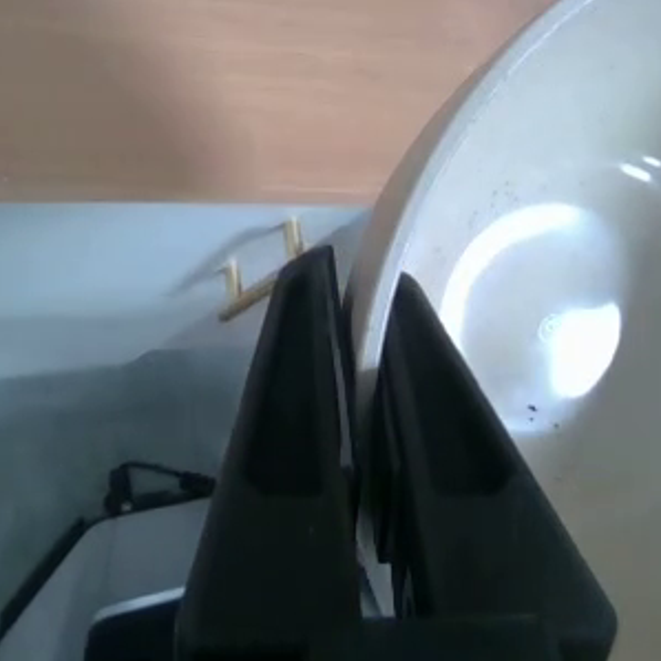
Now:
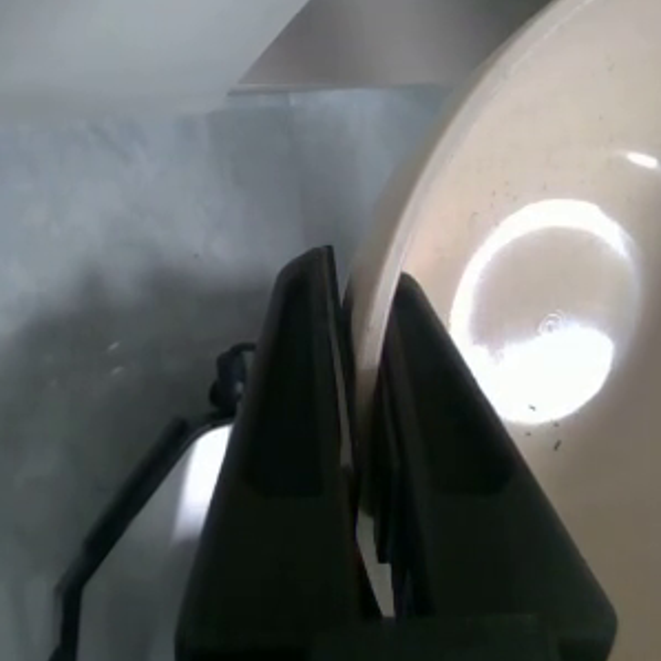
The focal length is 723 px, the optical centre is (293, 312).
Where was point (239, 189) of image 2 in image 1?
[138, 414]
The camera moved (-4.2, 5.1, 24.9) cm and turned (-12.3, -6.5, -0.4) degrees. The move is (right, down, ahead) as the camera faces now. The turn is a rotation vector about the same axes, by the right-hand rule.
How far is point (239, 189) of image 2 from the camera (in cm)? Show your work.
Match in image 1: (138, 414)
Lens distortion: small
With the camera's turn undone = (138, 414) rotated by (12.3, 6.5, 0.4) degrees = (223, 257)
Disparity in y = 257 − 189 = 68 px
Pixels from centre = 257 − 312 = -55 px
Depth = (focal length × move down − pixels from centre × move ahead) ÷ disparity = (723 × 5.1 − (-55) × 24.9) ÷ 68 = (3687.3 − (-1369.5)) ÷ 68 = 5056.8 ÷ 68 = 74.4 cm
